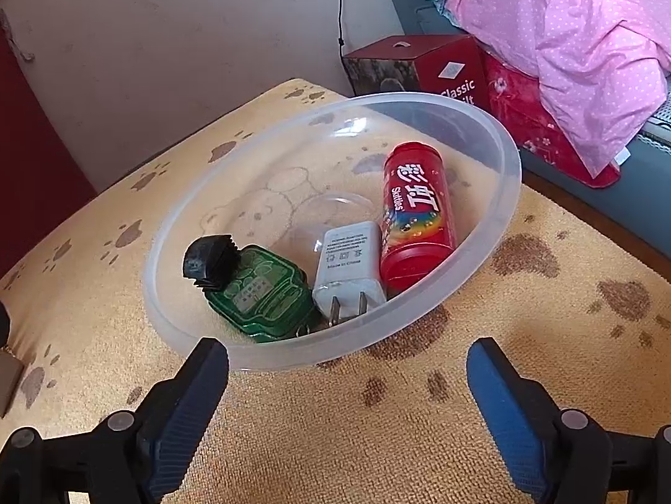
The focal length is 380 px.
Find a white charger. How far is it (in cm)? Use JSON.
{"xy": [348, 286], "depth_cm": 16.0}
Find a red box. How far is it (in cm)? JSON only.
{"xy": [438, 65], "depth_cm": 111.8}
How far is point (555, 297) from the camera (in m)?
0.145
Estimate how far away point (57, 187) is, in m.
1.074
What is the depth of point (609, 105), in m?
0.761
